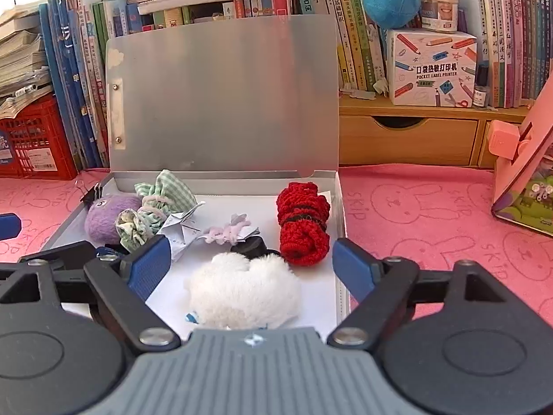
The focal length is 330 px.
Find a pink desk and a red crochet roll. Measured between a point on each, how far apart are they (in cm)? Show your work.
Pink desk: at (427, 208), depth ≈ 34.9 cm
Red crochet roll: at (303, 225), depth ≈ 28.5 cm
Difference across the image ≈ 15.9 cm
Depth difference = 34.9 − 28.5 = 6.4 cm
Straight-line distance = √(difference across the image² + depth difference²) = √(15.9² + 6.4²) = 17.1 cm
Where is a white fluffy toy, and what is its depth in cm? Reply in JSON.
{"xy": [245, 289], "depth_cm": 22.7}
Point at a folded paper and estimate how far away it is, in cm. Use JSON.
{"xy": [183, 230], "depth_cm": 31.0}
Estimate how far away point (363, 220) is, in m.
0.346
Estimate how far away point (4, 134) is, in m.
0.469
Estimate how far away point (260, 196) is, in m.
0.391
